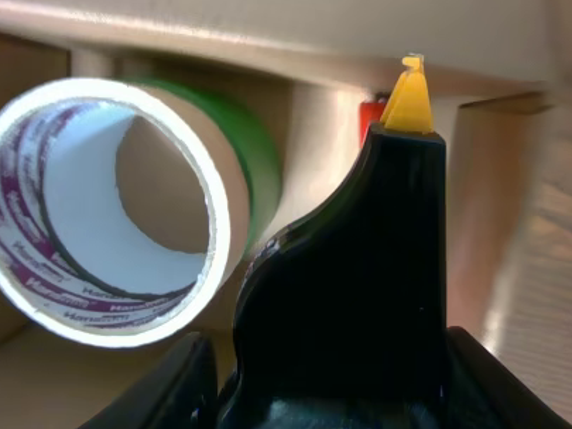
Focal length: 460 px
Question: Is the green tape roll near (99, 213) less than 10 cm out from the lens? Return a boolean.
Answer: false

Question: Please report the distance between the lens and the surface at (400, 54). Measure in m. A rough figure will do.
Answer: 0.11 m

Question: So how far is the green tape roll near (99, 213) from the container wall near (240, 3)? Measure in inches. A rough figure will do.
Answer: 5 in

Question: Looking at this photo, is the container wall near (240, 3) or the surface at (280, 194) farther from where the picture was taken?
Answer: the surface at (280, 194)

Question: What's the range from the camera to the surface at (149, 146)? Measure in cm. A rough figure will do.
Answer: 23 cm

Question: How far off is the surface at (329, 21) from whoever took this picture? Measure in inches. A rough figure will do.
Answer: 5 in

